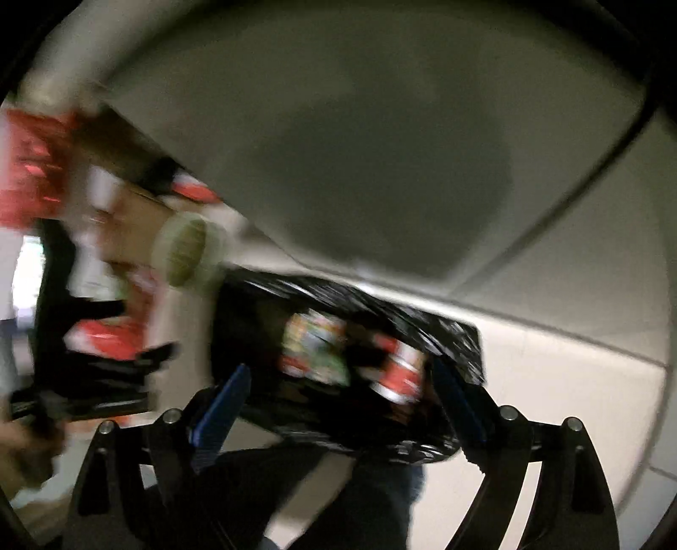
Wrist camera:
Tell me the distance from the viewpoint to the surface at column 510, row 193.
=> 146 millimetres.
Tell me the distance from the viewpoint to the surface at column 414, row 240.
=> 311 millimetres.
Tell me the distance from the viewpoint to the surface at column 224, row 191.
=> 314 millimetres.
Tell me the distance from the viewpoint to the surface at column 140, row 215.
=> 708 millimetres.
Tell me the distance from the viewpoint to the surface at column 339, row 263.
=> 597 millimetres.
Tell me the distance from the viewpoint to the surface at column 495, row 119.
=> 91 millimetres.
